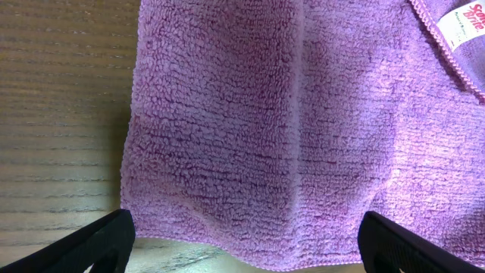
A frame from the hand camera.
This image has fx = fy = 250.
- lateral gap from the jaws to the mauve cloth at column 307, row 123: Right 3.5 cm
- the small white tag L-R distance from jaws: Right 13.7 cm
- the mauve cloth observed depth: 13.5 cm
- EE vertical move in image to aim at the mauve cloth: Up
